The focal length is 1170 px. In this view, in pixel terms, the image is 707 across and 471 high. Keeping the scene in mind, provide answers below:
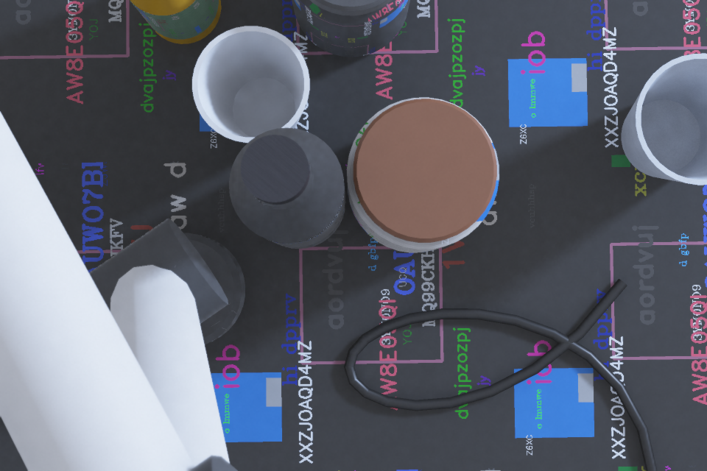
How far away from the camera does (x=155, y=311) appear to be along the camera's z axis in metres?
0.504

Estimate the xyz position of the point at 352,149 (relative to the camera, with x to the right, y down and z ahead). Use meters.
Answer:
(-0.001, -0.048, 0.648)

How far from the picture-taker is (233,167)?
1.986 feet

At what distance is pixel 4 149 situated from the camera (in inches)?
13.80

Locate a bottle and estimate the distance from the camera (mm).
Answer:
(288, 188), 515 mm

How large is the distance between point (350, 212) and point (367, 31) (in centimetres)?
12.7

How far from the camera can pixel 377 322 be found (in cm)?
74.3

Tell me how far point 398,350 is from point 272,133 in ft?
0.666

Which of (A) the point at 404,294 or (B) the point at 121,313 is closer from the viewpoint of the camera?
(B) the point at 121,313

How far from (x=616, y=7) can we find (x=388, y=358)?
0.269 metres

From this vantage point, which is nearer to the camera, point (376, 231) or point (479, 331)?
point (376, 231)

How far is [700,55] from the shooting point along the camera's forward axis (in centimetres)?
66.4

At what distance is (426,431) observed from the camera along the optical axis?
0.741 m

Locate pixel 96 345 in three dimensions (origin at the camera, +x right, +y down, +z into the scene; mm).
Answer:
(-72, 31, 329)

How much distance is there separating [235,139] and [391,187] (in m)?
0.092

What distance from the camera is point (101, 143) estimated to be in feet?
2.451

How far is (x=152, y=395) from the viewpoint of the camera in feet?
1.099

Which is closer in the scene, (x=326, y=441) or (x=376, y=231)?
(x=376, y=231)
